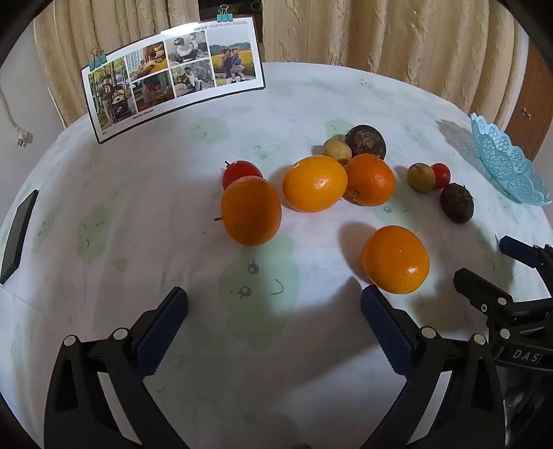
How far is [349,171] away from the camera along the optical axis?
13.8 cm

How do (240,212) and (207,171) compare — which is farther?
(207,171)

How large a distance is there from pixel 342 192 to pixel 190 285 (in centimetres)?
11.4

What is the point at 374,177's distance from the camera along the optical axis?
0.13 metres

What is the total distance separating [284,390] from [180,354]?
0.06m

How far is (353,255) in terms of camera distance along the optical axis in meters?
0.13

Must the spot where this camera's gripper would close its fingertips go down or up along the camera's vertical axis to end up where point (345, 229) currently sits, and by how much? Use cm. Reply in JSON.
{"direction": "up", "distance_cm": 3.4}

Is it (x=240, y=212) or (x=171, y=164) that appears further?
(x=171, y=164)

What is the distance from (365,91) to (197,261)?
40.5 cm

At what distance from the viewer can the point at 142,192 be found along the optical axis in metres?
0.17

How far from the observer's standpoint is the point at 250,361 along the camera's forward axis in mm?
93

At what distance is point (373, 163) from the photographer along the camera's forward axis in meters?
0.13

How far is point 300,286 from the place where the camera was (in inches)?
4.61

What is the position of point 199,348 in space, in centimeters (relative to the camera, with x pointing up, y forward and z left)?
(-6.5, 9.6, 4.0)

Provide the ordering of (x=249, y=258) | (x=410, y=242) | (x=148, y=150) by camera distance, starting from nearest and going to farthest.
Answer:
(x=410, y=242) < (x=249, y=258) < (x=148, y=150)

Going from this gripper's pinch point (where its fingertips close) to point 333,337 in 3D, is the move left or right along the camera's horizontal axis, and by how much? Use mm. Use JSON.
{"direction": "right", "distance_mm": 32}

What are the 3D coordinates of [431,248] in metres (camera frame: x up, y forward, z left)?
(-0.016, 0.129, -0.119)

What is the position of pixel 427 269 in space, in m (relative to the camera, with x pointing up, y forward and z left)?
(-0.023, 0.095, -0.086)

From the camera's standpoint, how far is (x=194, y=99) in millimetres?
274

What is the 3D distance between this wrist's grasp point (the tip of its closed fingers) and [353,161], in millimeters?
99

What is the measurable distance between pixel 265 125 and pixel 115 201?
0.587 ft

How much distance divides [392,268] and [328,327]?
4.6 cm

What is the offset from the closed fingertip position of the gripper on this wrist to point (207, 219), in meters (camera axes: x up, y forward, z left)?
(0.041, 0.015, 0.047)

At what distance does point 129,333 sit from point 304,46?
73.7 cm

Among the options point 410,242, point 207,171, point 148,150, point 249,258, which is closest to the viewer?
point 410,242

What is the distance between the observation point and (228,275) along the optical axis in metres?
0.12

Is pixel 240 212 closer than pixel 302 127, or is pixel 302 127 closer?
pixel 240 212
